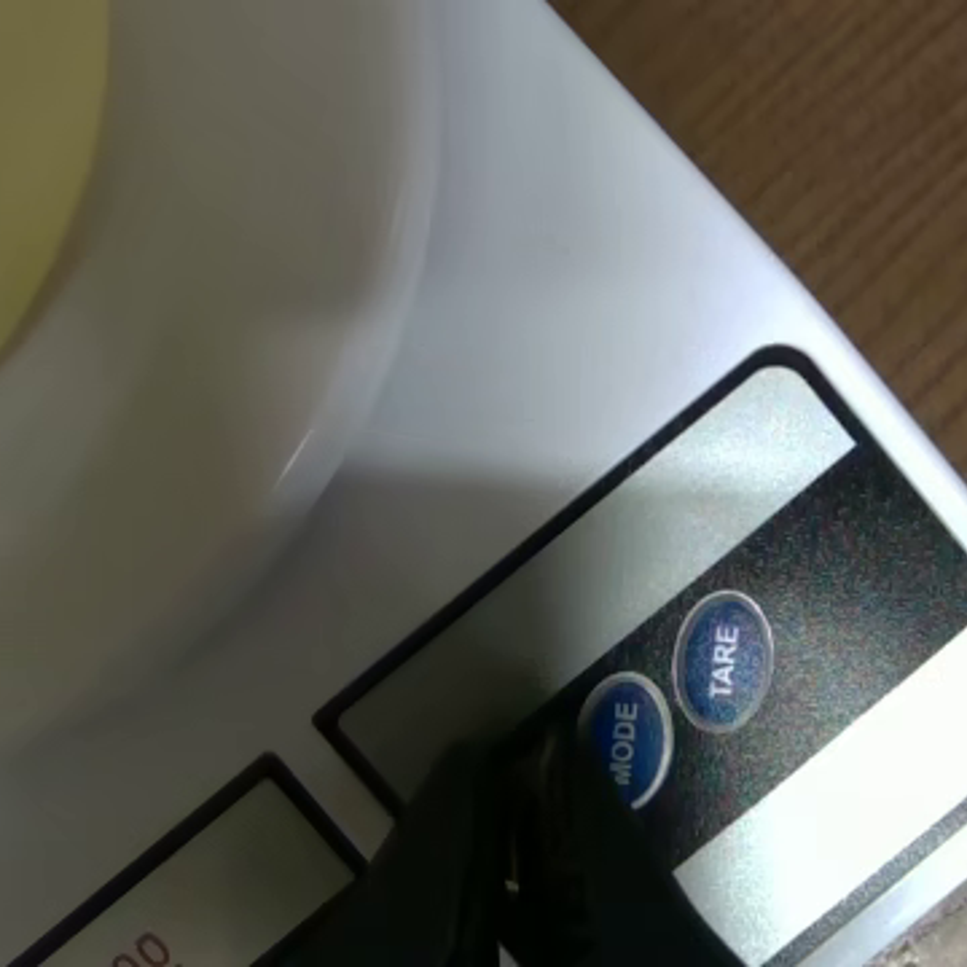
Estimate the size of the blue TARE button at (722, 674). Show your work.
Actual span ≈ 1.6 cm
Edges: (722, 592), (722, 731)
Apparent span = 731 - 592 = 139 px
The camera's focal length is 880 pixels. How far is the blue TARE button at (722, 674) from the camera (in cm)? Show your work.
Distance from the camera = focal length · actual span / apparent span = 880 · 1.6 / 139 = 10.1 cm
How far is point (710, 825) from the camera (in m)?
0.097
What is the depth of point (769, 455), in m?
0.097
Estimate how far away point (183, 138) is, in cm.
8.7
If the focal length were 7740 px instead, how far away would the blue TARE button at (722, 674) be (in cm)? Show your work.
Distance from the camera = focal length · actual span / apparent span = 7740 · 1.6 / 139 = 89.1 cm
